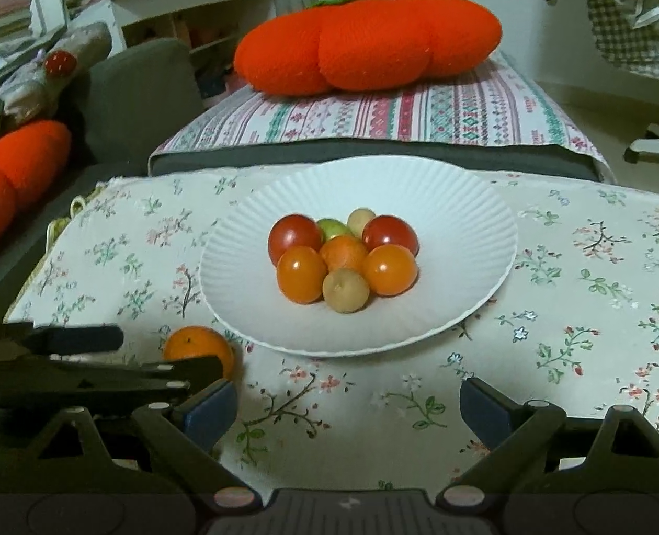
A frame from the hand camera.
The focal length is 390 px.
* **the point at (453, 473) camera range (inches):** 6.2
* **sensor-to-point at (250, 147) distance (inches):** 17.0
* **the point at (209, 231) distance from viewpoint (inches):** 14.0
